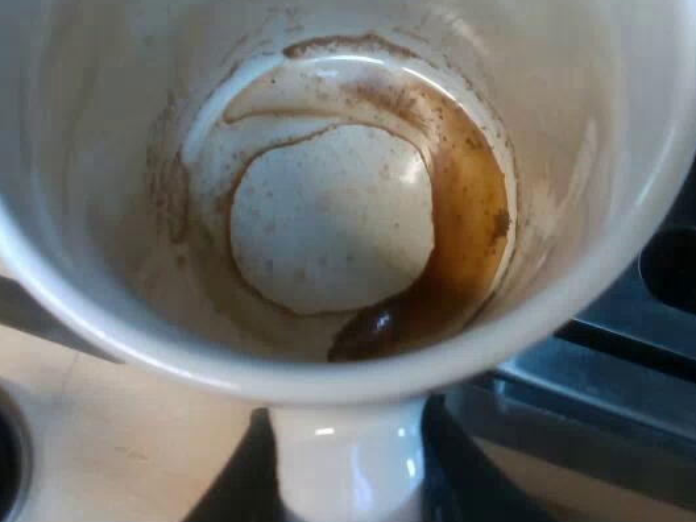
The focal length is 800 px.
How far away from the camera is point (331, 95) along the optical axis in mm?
163

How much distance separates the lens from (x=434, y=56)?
0.158 metres

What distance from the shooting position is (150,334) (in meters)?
0.084

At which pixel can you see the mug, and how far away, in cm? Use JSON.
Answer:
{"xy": [331, 218], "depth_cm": 16.8}

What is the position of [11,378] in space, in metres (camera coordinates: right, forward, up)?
(-0.096, 0.234, -0.034)

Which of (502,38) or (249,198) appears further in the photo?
(249,198)

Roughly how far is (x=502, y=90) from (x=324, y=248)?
0.155 feet

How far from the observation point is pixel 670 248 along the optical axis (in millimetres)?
180

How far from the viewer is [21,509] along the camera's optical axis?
0.224 meters

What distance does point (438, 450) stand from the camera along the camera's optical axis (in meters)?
0.096

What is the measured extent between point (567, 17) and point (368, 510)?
3.20 inches

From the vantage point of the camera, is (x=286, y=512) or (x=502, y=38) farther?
(x=502, y=38)

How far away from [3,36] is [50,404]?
0.156 metres

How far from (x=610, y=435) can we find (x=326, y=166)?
8.3cm

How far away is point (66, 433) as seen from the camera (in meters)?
0.230

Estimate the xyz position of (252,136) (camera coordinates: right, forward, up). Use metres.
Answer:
(-0.019, 0.163, 0.025)

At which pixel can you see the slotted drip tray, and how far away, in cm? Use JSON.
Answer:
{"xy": [674, 323], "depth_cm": 17.6}

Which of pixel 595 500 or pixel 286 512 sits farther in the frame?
pixel 595 500

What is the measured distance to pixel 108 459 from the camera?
0.228m
